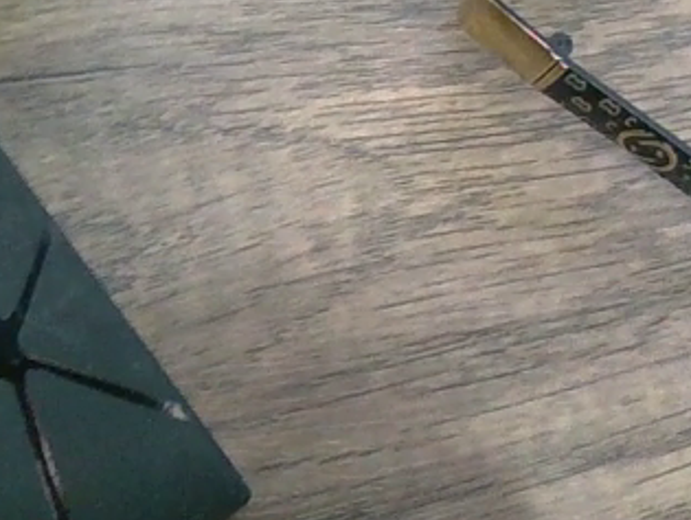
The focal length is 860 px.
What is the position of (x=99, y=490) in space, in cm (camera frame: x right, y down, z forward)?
(-2.0, 1.9, 6.9)

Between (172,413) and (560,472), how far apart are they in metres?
0.058

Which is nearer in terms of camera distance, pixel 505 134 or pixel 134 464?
pixel 134 464

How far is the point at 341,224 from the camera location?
0.114 metres

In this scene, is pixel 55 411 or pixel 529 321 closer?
pixel 55 411

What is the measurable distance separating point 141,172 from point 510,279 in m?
0.050

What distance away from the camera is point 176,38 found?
11.8 centimetres

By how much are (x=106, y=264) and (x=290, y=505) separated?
37 millimetres

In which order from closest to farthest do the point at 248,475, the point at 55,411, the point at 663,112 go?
the point at 55,411, the point at 248,475, the point at 663,112

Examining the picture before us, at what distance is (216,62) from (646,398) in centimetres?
7.3

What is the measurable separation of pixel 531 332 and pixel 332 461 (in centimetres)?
3.2

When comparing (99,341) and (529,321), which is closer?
(99,341)

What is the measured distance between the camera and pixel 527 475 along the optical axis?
0.108 m

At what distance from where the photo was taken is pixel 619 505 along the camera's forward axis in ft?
0.356

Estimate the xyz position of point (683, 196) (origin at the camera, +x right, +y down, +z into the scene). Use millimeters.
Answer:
(49, -9, 122)

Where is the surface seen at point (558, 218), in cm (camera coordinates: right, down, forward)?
(3.0, -0.6, 11.8)

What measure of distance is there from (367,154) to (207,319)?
0.101 feet

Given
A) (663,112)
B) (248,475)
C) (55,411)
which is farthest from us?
(663,112)

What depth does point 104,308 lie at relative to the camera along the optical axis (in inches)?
2.80

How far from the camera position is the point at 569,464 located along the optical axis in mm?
109

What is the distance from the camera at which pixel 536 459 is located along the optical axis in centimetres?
10.9

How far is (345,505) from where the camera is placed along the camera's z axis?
0.104 m

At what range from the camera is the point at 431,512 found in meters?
0.105
